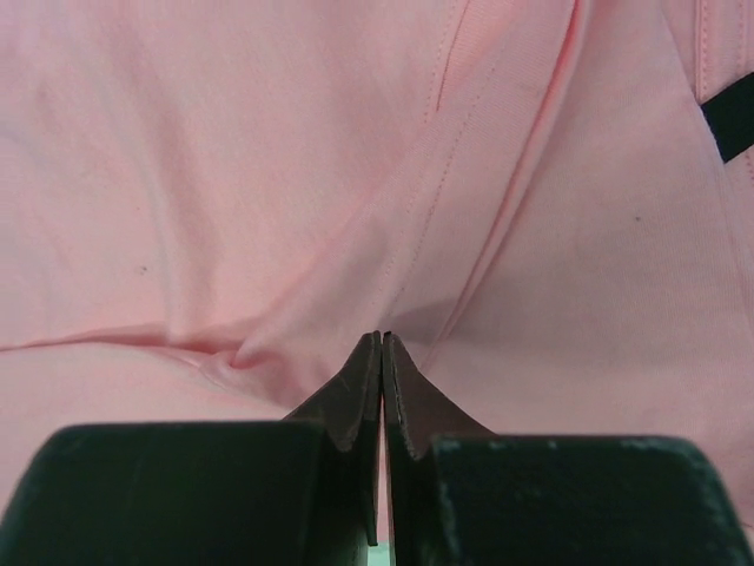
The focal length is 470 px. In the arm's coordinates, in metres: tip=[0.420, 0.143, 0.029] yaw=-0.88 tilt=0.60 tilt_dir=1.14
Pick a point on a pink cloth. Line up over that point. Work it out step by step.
Pink cloth: pixel (247, 185)
Where the gripper would land: (395, 326)
Error right in the picture ≈ -0.051 m
Error up in the picture ≈ 0.048 m
Picture right, in the arm's axes = (cos(yaw), sin(yaw)) = (cos(-0.88), sin(-0.88)) = (0.637, -0.771)
Picture up, in the arm's axes = (-sin(yaw), cos(yaw)) = (0.771, 0.637)
Move = error right · picture right + error up · picture up = -0.051 · (0.637, -0.771) + 0.048 · (0.771, 0.637) = (0.005, 0.070) m
New position = tip + move = (0.420, 0.143) + (0.005, 0.070) = (0.425, 0.213) m
Distance to move = √(0.005² + 0.070²) = 0.070 m
Lined up before the move (within 0.02 m)? 0.070 ≥ 0.02, so no
